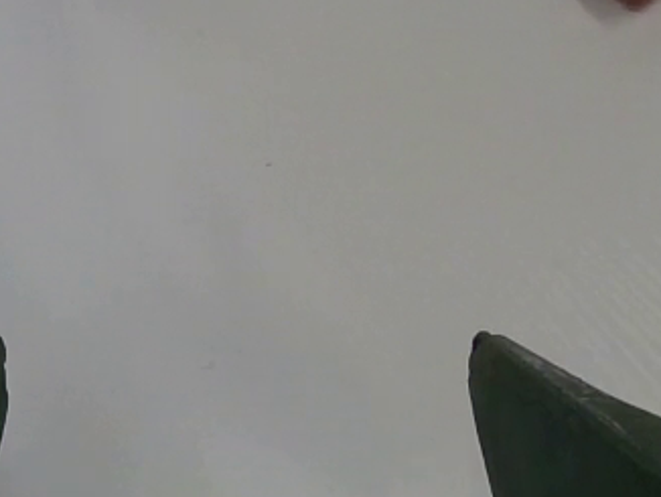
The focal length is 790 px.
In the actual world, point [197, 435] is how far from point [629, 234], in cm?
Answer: 20.2 centimetres
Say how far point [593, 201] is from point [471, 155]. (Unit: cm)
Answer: 4.9 centimetres
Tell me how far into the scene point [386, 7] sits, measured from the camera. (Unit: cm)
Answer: 33.5 centimetres
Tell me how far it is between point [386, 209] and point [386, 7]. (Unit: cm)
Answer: 8.4 centimetres
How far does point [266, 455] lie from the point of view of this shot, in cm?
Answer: 35.1 centimetres
